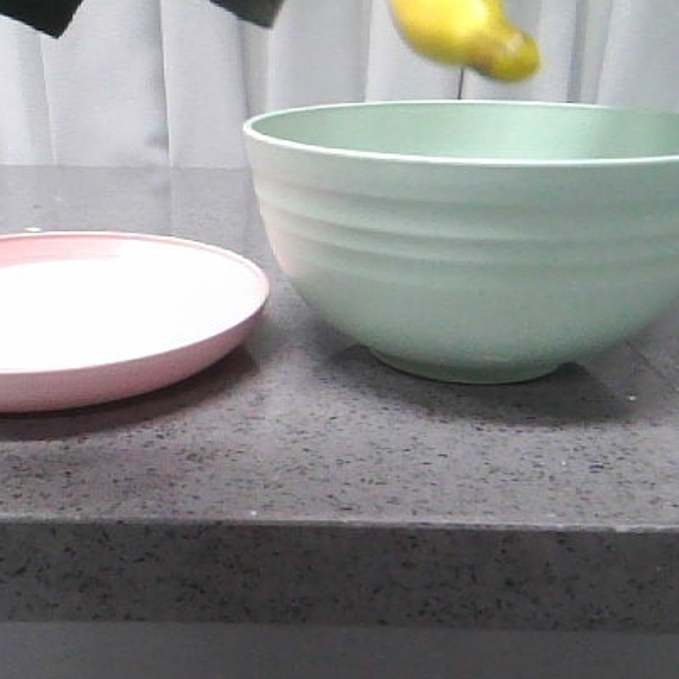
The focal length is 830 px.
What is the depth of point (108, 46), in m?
0.79
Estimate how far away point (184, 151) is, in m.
0.83
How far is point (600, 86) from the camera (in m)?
0.80
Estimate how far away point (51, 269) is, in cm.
45.4
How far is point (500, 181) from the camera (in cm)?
25.4
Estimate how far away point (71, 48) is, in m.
0.79
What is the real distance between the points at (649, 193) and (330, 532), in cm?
14.5
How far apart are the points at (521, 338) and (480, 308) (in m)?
0.02
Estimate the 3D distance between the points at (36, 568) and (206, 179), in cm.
64.4
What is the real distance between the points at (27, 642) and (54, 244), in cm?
23.8
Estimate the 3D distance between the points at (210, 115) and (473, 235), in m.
0.60
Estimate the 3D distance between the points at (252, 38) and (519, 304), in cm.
65.3
